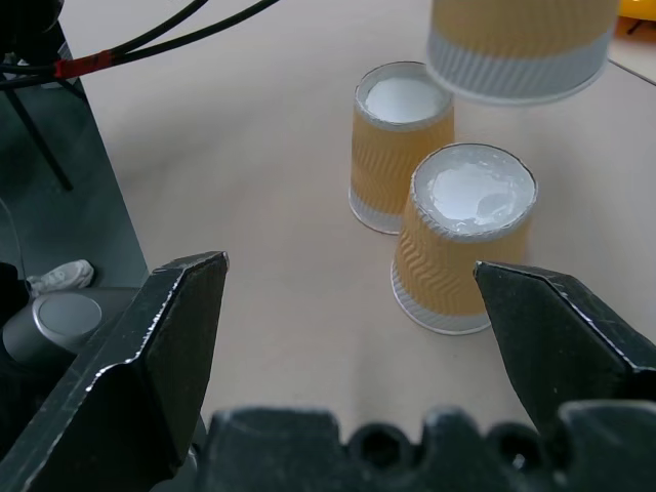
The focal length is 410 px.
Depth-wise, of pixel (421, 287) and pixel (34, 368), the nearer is pixel (421, 287).
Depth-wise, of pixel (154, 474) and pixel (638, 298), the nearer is pixel (154, 474).
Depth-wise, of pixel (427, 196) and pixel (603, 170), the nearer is pixel (427, 196).
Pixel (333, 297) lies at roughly 0.242 m from the camera.
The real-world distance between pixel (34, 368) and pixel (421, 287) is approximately 0.351 m.
